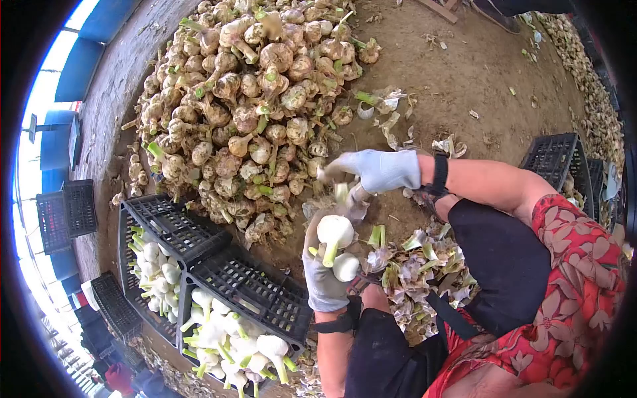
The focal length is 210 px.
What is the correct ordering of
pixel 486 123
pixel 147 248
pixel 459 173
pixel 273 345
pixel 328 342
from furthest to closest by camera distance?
pixel 486 123
pixel 147 248
pixel 273 345
pixel 328 342
pixel 459 173

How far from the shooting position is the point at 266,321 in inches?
13.68

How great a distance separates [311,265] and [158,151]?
37.7 centimetres

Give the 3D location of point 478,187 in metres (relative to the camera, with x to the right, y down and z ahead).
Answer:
(0.215, -0.010, 0.231)

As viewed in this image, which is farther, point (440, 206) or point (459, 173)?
point (440, 206)

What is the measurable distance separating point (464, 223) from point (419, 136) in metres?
0.288

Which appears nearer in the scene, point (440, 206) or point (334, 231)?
point (334, 231)

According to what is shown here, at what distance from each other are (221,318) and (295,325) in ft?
0.547

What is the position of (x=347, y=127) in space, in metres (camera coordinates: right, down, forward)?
(0.052, -0.169, 0.490)

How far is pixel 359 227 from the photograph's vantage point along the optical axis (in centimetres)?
52.1

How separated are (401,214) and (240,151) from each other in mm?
412

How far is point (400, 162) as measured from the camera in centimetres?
26.6

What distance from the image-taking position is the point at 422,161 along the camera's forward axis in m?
0.258

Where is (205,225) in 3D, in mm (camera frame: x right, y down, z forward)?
(-362, 91, 530)

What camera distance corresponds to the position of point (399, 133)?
0.483 m

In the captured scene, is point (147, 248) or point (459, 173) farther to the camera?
point (147, 248)

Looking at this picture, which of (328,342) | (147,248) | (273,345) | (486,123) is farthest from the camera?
(486,123)

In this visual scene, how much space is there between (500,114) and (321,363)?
814mm

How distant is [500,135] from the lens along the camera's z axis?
44.9cm

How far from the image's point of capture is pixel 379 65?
18.02 inches

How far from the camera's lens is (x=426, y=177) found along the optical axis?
0.260 m

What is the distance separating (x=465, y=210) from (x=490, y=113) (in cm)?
43.3

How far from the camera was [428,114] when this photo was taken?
47.0 centimetres
